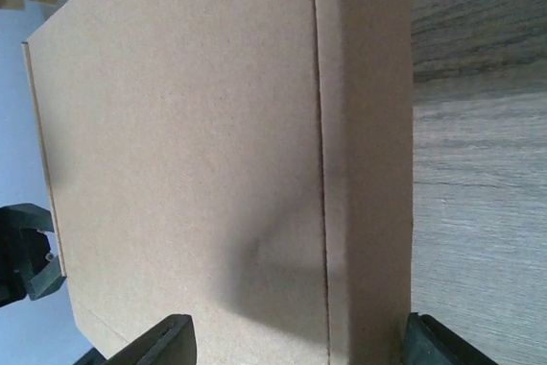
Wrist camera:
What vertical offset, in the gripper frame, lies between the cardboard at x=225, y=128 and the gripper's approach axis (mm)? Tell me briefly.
Estimate: 48 mm up.
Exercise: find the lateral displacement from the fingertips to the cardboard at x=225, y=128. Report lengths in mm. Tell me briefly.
Estimate: 19 mm to the left.
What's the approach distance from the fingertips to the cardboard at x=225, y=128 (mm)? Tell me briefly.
Looks like 20 mm.
